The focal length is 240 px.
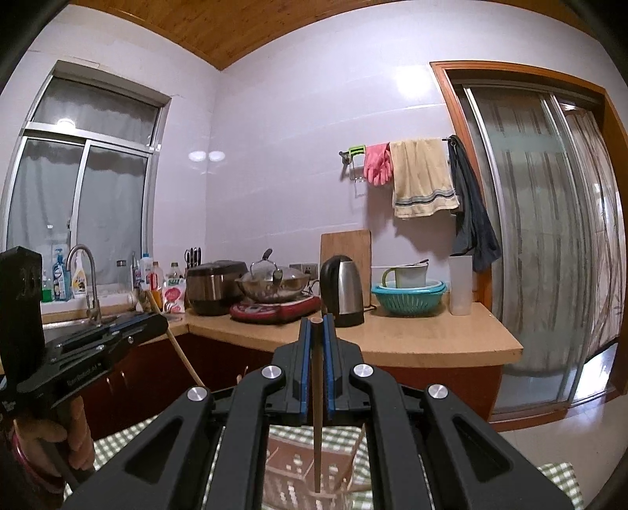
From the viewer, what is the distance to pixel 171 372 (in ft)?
2.531

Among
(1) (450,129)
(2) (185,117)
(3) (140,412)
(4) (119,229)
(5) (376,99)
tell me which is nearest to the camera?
(3) (140,412)

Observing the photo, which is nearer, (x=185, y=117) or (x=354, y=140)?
(x=354, y=140)

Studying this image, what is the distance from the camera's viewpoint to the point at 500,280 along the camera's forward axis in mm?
913

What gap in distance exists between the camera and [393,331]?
67.0 centimetres

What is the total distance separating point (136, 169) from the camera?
1.267m

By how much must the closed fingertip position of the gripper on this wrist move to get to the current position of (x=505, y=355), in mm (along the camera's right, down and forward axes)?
(427, 169, 258)

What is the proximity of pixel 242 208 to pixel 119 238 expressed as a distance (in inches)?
34.56

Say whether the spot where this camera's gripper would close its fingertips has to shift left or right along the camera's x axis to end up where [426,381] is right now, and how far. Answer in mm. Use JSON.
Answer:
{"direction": "right", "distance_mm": 269}

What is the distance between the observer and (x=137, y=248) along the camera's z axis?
1295 mm

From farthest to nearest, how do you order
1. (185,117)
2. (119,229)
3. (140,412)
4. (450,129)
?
(185,117), (119,229), (450,129), (140,412)

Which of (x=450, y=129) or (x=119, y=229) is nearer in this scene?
(x=450, y=129)

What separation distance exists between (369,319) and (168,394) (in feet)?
2.806

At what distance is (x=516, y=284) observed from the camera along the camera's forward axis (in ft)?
3.245

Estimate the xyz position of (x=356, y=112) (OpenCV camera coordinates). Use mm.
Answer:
(219, -823, 1108)

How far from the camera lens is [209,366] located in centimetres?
84.5

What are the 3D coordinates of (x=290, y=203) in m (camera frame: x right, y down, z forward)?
(-0.142, -0.338, 1.301)

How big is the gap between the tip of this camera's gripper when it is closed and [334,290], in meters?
0.629

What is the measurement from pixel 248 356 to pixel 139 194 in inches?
55.50

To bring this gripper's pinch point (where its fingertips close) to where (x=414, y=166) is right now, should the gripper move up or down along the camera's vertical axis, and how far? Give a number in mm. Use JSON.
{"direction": "up", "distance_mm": 458}

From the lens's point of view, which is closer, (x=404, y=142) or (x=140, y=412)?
(x=140, y=412)

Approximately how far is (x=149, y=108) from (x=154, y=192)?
2.583 ft

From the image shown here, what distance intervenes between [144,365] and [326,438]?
688 mm

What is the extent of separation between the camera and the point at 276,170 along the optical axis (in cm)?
133.8

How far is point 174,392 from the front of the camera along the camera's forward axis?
759 mm

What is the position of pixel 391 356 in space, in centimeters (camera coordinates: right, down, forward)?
(17.7, 21.6, 51.4)
